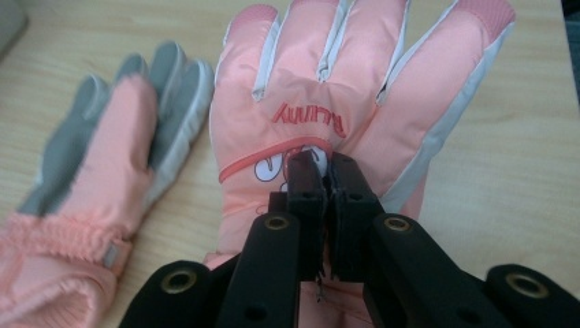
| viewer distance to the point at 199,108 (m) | 0.218 |
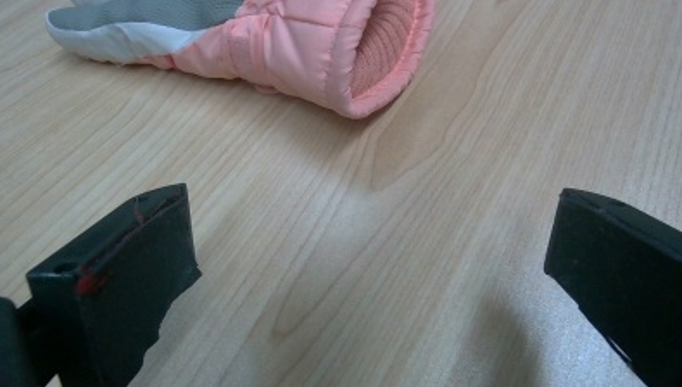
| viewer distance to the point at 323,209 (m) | 0.134 |
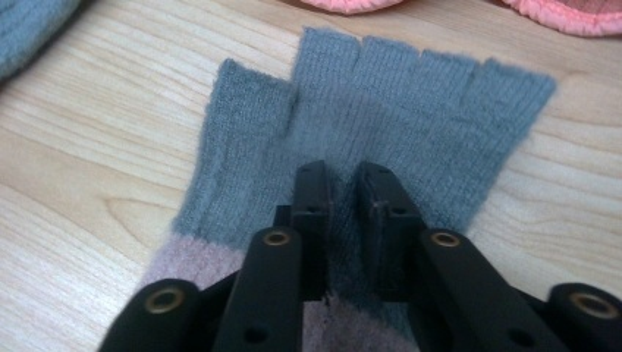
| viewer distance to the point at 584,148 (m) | 0.123 |
